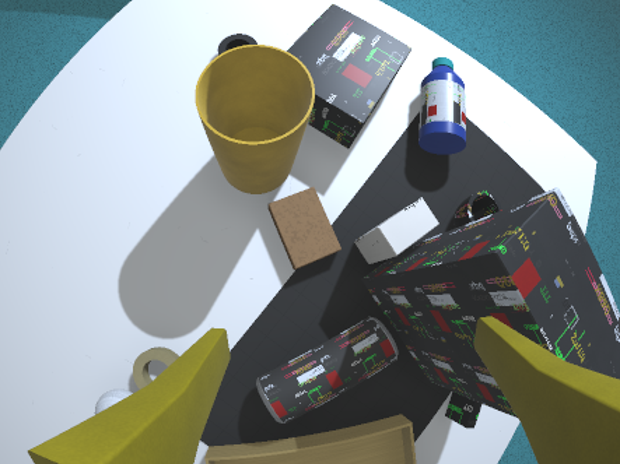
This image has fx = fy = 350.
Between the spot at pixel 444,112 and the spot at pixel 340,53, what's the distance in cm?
13.5
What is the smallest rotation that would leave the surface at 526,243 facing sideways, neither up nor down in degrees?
90
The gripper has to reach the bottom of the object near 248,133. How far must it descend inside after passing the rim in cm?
13.9
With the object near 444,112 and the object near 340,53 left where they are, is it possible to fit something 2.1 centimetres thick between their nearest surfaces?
yes
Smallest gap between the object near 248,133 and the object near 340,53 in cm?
2.7
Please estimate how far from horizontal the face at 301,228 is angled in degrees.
0
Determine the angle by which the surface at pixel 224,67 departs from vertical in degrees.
1
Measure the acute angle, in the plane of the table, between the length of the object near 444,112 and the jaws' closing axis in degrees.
79
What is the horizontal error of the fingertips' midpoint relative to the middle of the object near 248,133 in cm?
17.2
